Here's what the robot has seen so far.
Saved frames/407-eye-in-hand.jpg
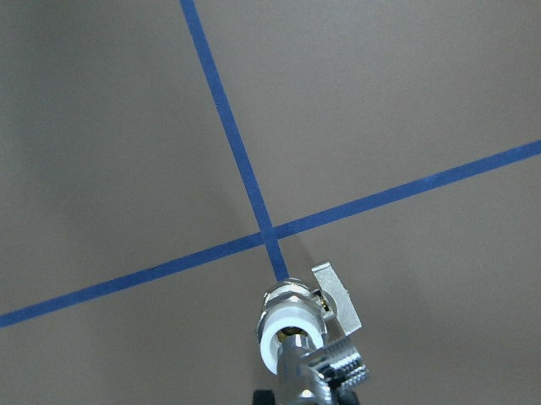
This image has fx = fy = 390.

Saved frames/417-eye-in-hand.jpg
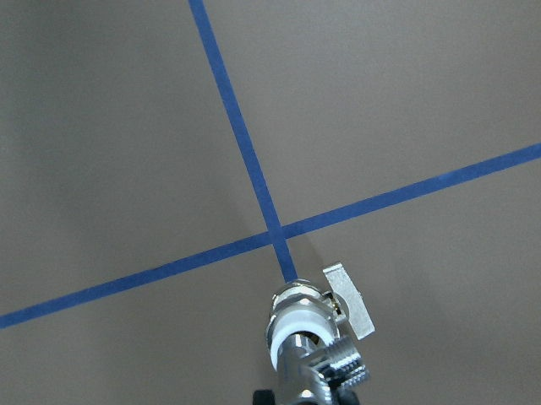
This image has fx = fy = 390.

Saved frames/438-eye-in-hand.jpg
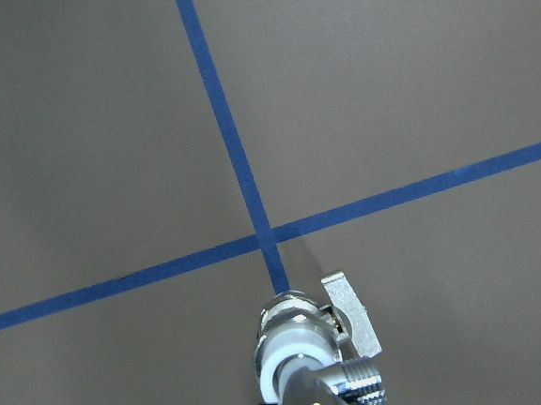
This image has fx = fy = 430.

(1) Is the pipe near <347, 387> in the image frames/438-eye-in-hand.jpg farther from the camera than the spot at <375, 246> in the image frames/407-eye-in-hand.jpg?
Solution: No
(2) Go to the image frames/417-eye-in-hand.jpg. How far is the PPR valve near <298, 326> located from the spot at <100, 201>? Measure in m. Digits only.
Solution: 0.184
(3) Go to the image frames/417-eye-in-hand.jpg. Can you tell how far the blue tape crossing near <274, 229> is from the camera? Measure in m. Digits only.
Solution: 0.287
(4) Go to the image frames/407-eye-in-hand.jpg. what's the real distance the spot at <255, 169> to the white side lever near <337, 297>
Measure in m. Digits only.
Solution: 0.112
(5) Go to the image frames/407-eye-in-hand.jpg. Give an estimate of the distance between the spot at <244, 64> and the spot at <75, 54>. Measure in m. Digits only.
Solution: 0.134
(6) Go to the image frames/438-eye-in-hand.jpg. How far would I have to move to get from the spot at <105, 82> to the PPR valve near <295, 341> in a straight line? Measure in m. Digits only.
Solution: 0.196
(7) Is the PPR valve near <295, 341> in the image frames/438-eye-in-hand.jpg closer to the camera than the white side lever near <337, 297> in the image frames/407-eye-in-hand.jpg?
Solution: Yes
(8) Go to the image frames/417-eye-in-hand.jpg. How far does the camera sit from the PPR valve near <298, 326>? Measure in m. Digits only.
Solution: 0.201
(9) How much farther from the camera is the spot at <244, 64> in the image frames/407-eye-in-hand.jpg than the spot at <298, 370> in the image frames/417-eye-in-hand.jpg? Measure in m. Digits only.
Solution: 0.137
